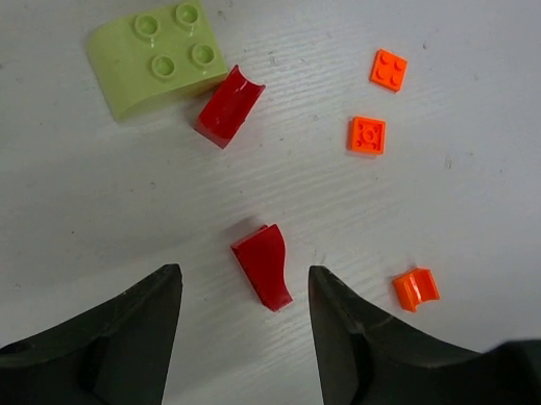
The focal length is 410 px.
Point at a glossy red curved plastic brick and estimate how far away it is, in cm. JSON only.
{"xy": [260, 251], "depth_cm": 16.8}
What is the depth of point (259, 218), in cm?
18.3
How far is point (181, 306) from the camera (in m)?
0.173
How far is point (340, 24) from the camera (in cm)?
19.4
